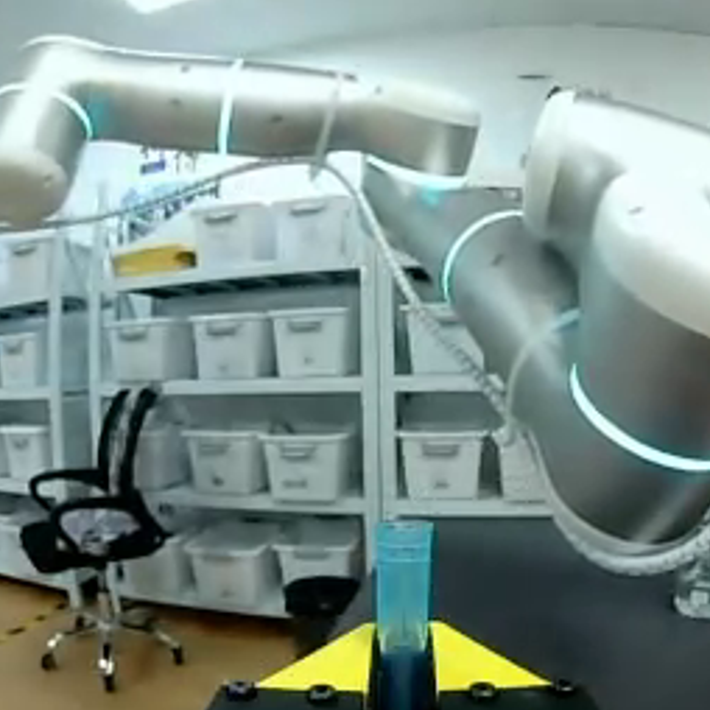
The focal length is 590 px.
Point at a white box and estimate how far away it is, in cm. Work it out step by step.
Position in the image: (317, 336)
Endpoints: (274, 345), (355, 339)
Size in the image = sqrt((355 - 274)**2 + (345 - 339)**2) = 81 px
True size ~ 29.0 cm
Depth = focal length * true size / size in the image = 590 * 29.0 / 81 = 211.2 cm
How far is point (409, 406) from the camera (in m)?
2.227
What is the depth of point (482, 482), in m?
2.020
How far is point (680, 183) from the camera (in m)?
0.276
